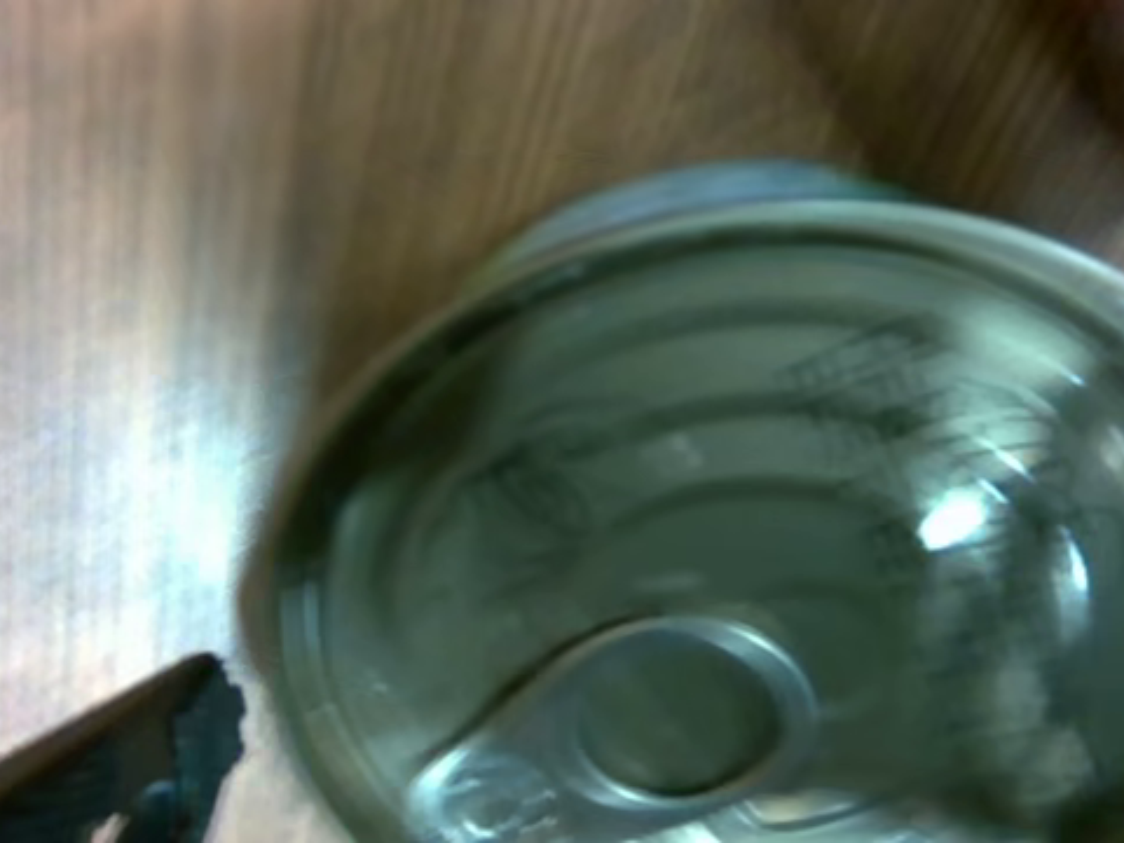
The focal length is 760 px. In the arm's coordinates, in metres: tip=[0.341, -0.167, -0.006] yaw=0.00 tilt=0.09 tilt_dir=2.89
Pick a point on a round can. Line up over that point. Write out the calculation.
Round can: at (457, 551)
Going straight down, the gripper lands at: (605, 691)
Gap right in the picture: about -0.016 m
Gap up in the picture: about 0.021 m
Picture right, in the arm's axes = (cos(yaw), sin(yaw)) = (cos(0.00), sin(0.00)) = (1.000, 0.000)
Picture up, in the arm's axes = (-sin(yaw), cos(yaw)) = (0.000, 1.000)
Move = gap right * picture right + gap up * picture up = -0.016 * (1.000, 0.000) + 0.021 * (0.000, 1.000) = (-0.016, 0.021) m
Target = tip + move = (0.341, -0.167) + (-0.016, 0.021) = (0.325, -0.146) m
Distance to move = sqrt((-0.016)^2 + 0.021^2) = 0.026 m
Lined up before the move (within 0.02 m)? 0.026 >= 0.02, so no
